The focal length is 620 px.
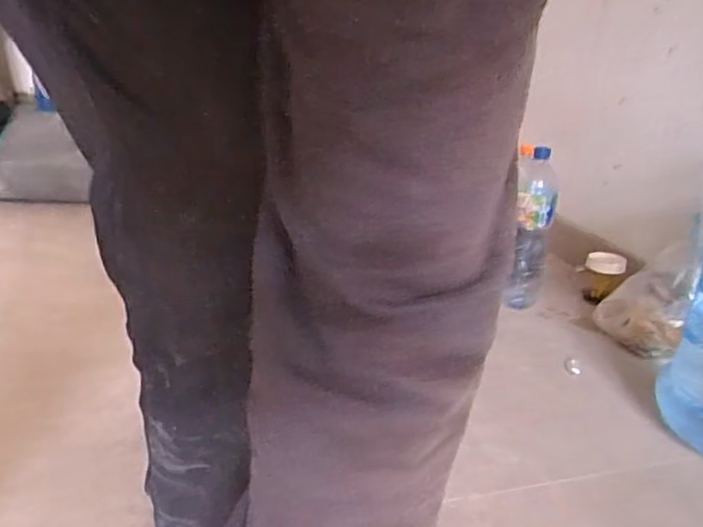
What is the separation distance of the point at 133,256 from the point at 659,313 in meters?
1.026

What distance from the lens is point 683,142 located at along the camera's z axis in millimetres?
1152

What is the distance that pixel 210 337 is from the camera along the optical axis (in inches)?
11.66

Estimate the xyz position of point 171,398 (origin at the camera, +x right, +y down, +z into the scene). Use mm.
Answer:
(-92, 71, 325)

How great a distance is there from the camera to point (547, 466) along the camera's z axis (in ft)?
2.378

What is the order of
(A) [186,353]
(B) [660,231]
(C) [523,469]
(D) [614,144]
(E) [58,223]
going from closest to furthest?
(A) [186,353] → (C) [523,469] → (B) [660,231] → (D) [614,144] → (E) [58,223]

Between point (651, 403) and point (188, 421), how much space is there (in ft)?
2.513

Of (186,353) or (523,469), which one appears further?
(523,469)

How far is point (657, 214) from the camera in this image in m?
1.185

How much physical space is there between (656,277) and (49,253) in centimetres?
132.6

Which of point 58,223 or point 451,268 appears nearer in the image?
point 451,268

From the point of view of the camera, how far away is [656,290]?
1111mm

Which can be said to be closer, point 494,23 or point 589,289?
point 494,23

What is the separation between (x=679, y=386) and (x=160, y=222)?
804 millimetres

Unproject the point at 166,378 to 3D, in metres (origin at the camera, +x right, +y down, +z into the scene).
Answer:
(-0.093, 0.060, 0.320)

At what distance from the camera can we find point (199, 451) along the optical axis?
348 mm

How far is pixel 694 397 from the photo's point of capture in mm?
788

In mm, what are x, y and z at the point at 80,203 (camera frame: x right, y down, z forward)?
(-668, -140, 1648)

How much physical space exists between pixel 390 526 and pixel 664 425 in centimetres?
75.5

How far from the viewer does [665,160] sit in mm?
1197

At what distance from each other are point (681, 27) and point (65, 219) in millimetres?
1398

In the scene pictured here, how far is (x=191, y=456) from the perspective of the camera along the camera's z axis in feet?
1.151

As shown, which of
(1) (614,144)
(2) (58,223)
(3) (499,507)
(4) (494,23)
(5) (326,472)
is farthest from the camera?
(2) (58,223)
